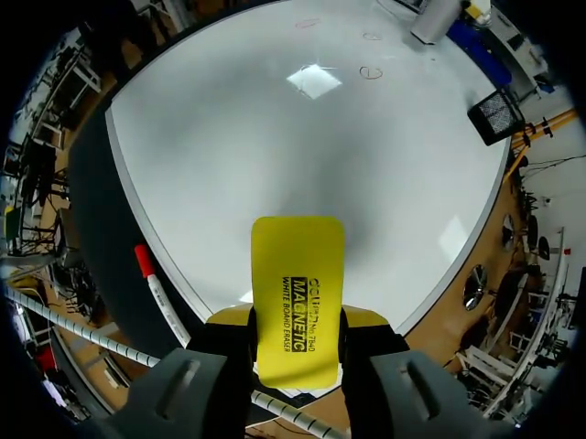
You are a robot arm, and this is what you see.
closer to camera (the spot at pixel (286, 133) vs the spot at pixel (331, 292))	spot at pixel (331, 292)
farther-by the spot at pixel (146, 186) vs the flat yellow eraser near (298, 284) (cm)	8.2
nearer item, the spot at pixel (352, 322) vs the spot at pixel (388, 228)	spot at pixel (352, 322)
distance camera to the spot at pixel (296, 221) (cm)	9.4
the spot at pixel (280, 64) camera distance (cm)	18.6
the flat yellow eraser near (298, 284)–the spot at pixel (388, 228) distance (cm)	13.0
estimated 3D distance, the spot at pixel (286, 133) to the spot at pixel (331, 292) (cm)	15.8
